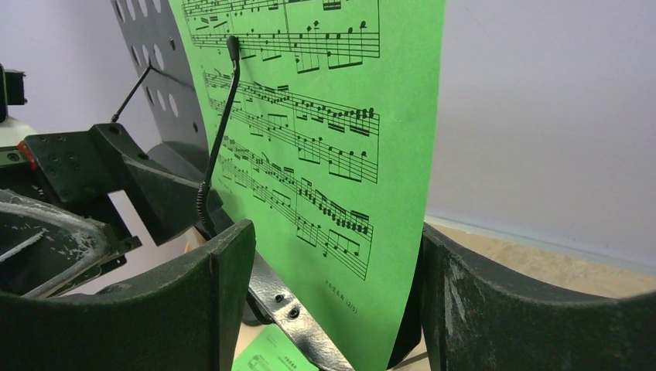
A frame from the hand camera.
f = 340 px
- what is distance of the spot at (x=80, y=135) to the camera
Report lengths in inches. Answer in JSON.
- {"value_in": 9.3}
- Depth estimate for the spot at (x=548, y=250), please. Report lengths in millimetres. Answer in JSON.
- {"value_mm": 633}
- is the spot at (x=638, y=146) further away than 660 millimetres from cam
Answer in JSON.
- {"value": false}
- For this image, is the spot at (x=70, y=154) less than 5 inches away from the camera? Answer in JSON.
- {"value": false}
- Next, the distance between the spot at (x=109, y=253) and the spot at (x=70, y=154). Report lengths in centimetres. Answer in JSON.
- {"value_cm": 12.4}
